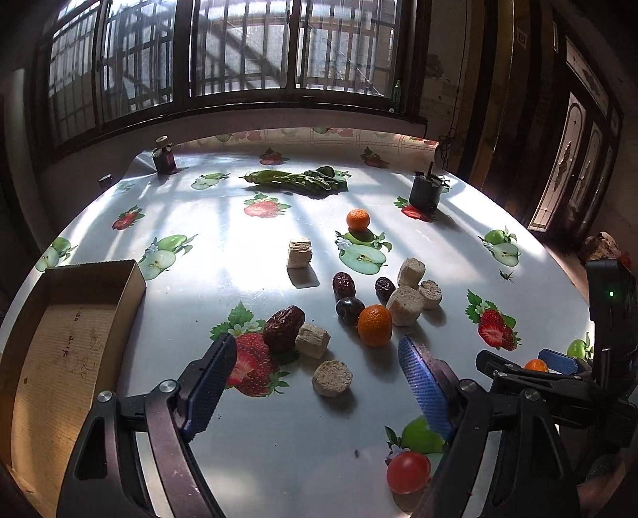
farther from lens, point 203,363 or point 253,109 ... Point 253,109.
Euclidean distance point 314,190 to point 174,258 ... 25.8 centimetres.
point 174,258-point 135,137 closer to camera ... Point 174,258.
